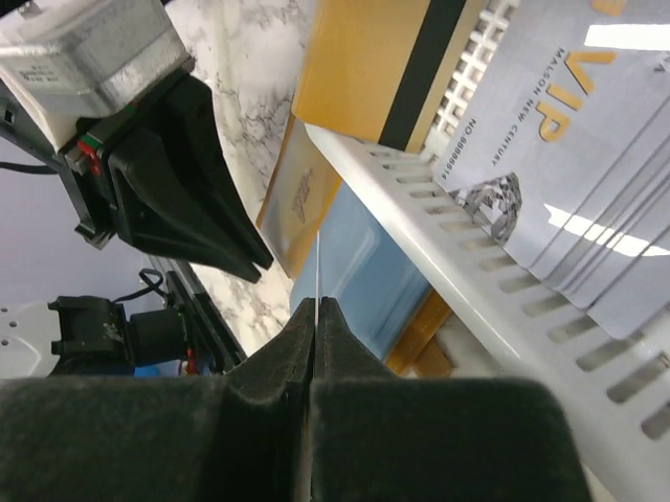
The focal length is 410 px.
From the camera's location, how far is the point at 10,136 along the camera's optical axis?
0.646 feet

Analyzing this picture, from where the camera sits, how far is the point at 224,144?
1.229ft

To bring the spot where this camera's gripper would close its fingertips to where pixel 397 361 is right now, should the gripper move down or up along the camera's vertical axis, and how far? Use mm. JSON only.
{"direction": "down", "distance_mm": 29}

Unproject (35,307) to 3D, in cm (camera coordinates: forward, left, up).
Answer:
(39.2, 29.2, -5.3)

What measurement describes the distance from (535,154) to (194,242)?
0.608 feet

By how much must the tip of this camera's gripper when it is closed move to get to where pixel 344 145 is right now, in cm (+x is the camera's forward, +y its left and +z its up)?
(1.6, -0.9, 6.3)

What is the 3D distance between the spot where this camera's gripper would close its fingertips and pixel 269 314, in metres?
0.183

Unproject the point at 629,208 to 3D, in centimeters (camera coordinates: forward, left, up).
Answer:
(10.7, -7.7, 1.2)

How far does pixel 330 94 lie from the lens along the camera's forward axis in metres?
0.160

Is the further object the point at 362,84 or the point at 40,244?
the point at 40,244

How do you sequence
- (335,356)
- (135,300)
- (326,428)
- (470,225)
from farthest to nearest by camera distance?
(135,300)
(470,225)
(335,356)
(326,428)

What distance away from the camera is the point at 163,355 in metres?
0.465

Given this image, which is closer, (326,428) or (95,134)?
(326,428)

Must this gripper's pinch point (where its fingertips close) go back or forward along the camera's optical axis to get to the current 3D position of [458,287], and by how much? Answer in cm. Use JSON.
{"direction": "back", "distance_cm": 2.8}

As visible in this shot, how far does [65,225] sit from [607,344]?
73.4 cm

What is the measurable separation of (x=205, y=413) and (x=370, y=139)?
0.155 m

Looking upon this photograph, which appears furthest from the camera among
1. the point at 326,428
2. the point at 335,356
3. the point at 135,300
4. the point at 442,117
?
the point at 135,300

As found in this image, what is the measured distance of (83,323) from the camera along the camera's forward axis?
41.3cm

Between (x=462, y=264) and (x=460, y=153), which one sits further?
(x=460, y=153)

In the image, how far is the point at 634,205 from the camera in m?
0.106

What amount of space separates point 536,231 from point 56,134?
18.0 centimetres

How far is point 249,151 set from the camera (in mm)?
331

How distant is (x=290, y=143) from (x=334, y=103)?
0.305 feet

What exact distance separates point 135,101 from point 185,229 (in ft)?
0.216

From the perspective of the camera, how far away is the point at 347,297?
18.6 cm

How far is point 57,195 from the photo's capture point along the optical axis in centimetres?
61.7

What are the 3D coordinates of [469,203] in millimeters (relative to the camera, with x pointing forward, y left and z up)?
(149, -48, 18)
